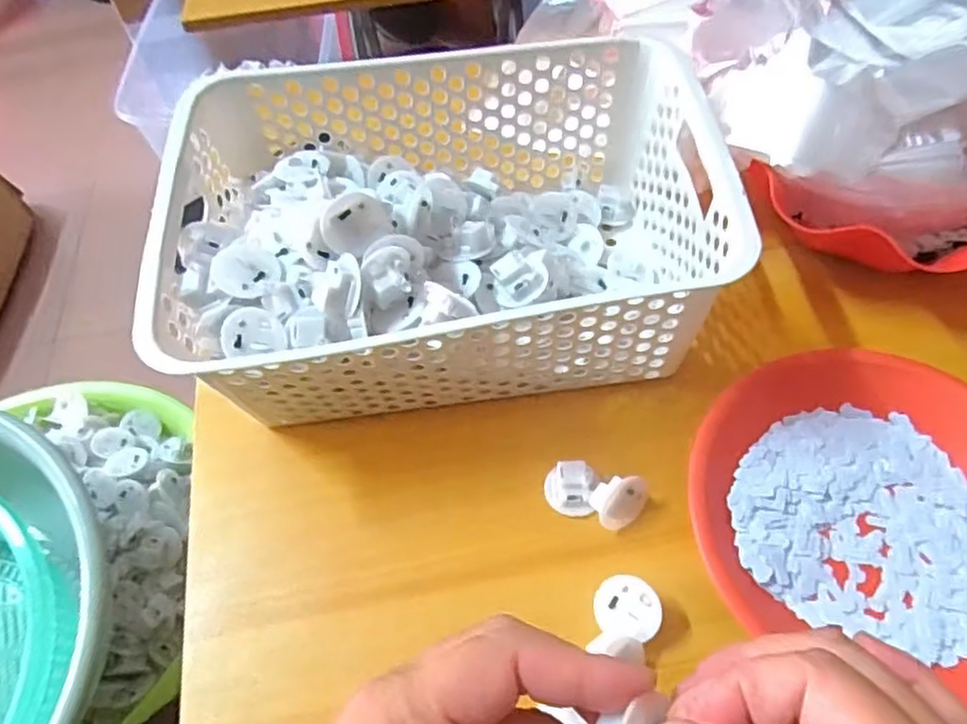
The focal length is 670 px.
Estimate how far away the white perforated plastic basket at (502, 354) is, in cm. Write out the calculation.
Endpoints: (136, 284), (759, 228)
Real span ≈ 38.4 cm
Span in pixels = √((759 - 136)² + (284 - 228)²) = 626 px
Depth = focal length · real span / span in pixels = 670 · 38.4 / 626 = 41.1 cm
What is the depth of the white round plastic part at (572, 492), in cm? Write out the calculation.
Endpoints: (572, 460), (572, 518)
Real span ≈ 3.3 cm
Span in pixels = 518 - 460 = 58 px
Depth = focal length · real span / span in pixels = 670 · 3.3 / 58 = 38.1 cm
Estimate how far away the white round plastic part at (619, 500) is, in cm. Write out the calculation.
Endpoints: (588, 499), (648, 499)
Real span ≈ 3.3 cm
Span in pixels = 648 - 588 = 60 px
Depth = focal length · real span / span in pixels = 670 · 3.3 / 60 = 36.9 cm
